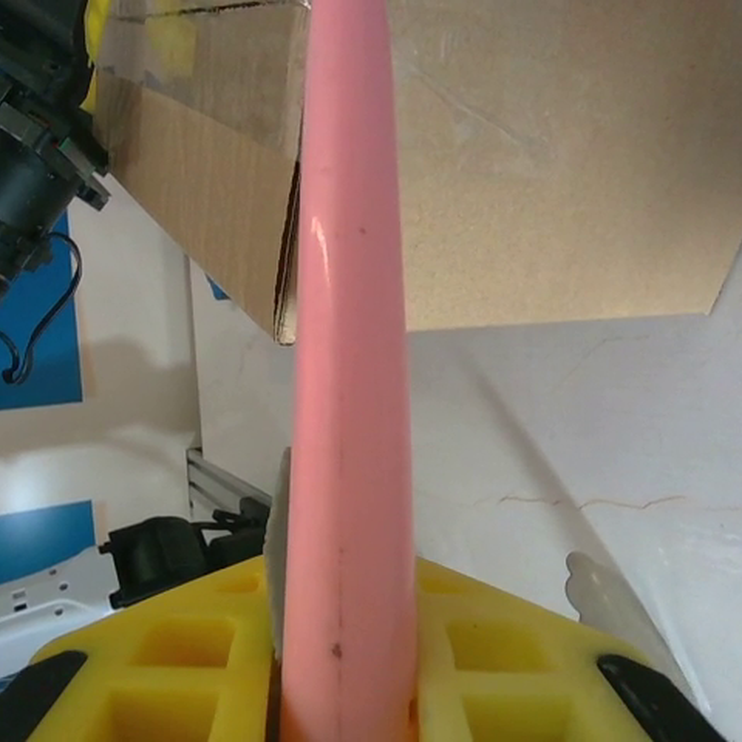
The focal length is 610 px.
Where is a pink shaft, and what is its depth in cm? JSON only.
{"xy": [348, 653], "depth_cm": 5.7}
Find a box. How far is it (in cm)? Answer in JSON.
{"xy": [592, 146], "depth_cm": 14.0}
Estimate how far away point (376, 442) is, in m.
0.06
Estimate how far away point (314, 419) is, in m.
0.06
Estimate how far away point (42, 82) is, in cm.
24.0
